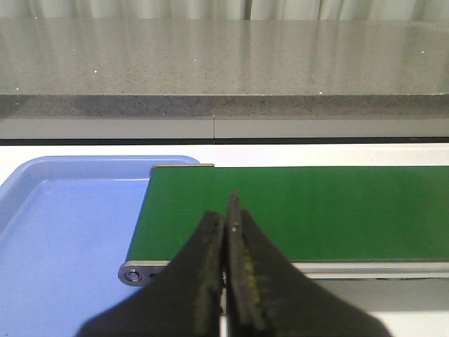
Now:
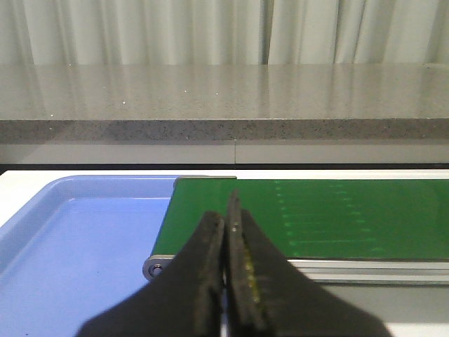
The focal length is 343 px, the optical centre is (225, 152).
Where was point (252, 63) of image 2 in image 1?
[234, 18]
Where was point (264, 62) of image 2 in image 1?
[246, 17]
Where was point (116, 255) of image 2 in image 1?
[93, 245]
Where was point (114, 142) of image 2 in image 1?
[86, 118]
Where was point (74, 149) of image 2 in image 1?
[44, 125]
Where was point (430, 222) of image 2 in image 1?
[399, 217]
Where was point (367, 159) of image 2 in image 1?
[346, 133]
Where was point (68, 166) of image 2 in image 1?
[40, 141]
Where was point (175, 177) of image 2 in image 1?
[150, 159]
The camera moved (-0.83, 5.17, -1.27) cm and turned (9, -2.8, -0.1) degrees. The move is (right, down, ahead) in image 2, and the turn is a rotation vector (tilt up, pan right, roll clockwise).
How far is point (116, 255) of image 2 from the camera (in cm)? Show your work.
Same point in image 1: (93, 245)
Lens distortion: small
Without the rotation = (93, 245) rotated by (-9, 2.8, 0.1) degrees = (105, 303)
Shift in y = 303 - 255 = 48 px
Pixels from centre = 303 - 152 = 151 px
Depth = (focal length * move down - pixels from centre * move ahead) / shift = (343 * 5.17 - 151 * (-1.27)) / 48 = (1773.31 - (-191.77)) / 48 = 1965.08 / 48 = 40.9 cm
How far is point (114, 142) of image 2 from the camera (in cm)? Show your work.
Same point in image 1: (86, 118)
Lens distortion: small
Without the rotation = (86, 118) rotated by (-9, 2.8, 0.1) degrees = (106, 172)
Shift in y = 172 - 142 = 30 px
Pixels from centre = 172 - 152 = 20 px
Depth = (focal length * move down - pixels from centre * move ahead) / shift = (343 * 5.17 - 20 * (-1.27)) / 30 = (1773.31 - (-25.4)) / 30 = 1798.71 / 30 = 60.0 cm
